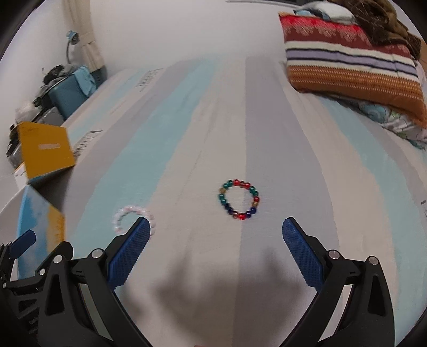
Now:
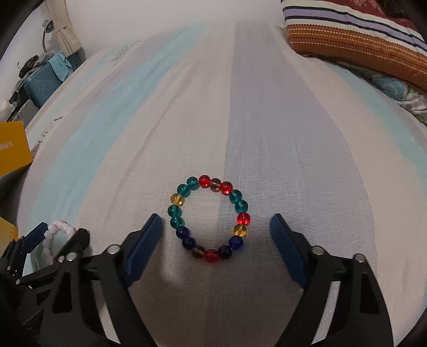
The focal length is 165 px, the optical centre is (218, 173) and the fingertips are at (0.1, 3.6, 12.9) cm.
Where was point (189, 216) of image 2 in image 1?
[229, 200]
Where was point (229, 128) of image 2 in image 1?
[247, 154]
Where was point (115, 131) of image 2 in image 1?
[168, 151]
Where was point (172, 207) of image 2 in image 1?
[220, 195]
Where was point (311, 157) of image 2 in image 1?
[298, 173]
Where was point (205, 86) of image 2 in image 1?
[228, 123]
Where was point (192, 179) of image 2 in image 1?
[229, 181]
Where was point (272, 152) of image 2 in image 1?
[272, 169]
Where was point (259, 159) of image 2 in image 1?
[264, 173]
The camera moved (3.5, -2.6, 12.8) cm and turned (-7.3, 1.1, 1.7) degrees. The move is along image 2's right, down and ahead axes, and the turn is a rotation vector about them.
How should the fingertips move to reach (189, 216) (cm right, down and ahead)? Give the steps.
Same point in image 1: (229, 200)
Lens distortion: small
Corrected for the turn = (229, 200) rotated by (7.3, -1.1, -1.7) degrees = (226, 178)
Shift in y = 178 - 216 = -38 px
Pixels from centre = 178 - 173 = 5 px
Depth = (focal length × move down - pixels from centre × move ahead) / shift = (165 × (-2.6) - 5 × 12.8) / (-38) = (-429 - 64) / (-38) = -493 / (-38) = 13.0 cm
Right of the camera = (x - centre x) × depth / focal length = (189 - 218) × 13.0 / 165 = -2.3 cm
Down from the camera = (y - centre y) × depth / focal length = (216 - 173) × 13.0 / 165 = 3.4 cm
Offset = (right, down, depth) - fingertips = (-2.3, 3.4, 13.0) - (0.1, 3.6, 12.9) = (-2.4, -0.2, 0.1) cm
Between the fingers? maybe
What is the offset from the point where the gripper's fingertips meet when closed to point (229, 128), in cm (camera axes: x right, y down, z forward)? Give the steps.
Same point in image 1: (247, 154)
Lens distortion: small
Corrected for the turn = (247, 154) rotated by (7.3, -1.1, -1.7) degrees = (243, 132)
Shift in x = 243 - 229 = 14 px
Pixels from centre = 243 - 218 = 25 px
Depth = (focal length × move right - pixels from centre × move ahead) / shift = (165 × 3.5 - 25 × 12.8) / 14 = (577.5 - 320) / 14 = 257.5 / 14 = 18.4 cm
Right of the camera ≈ 1.4 cm
Down from the camera ≈ -5.2 cm
Offset = (right, down, depth) - fingertips = (1.4, -5.2, 18.4) - (0.1, 3.6, 12.9) = (1.3, -8.8, 5.5) cm
Between the fingers? no
